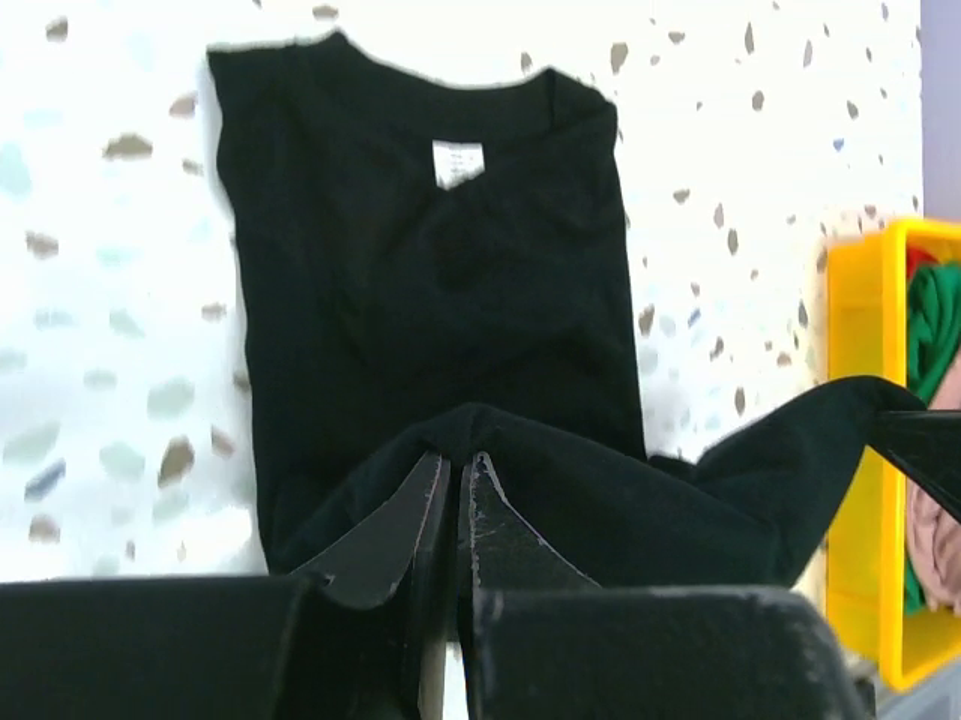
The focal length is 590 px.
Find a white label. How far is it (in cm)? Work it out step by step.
Position in the image: (458, 161)
Opposite edges: (458, 144), (458, 183)
Apparent span = 183 − 144 = 39 px
Real span ≈ 2.1 cm
Depth = focal length × real span ÷ apparent span = 590 × 2.1 ÷ 39 = 31.8 cm
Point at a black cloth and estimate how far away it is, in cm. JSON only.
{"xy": [455, 323], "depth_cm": 30.5}
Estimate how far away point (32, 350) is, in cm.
22.7
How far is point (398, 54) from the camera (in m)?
0.297
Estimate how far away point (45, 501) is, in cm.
23.1
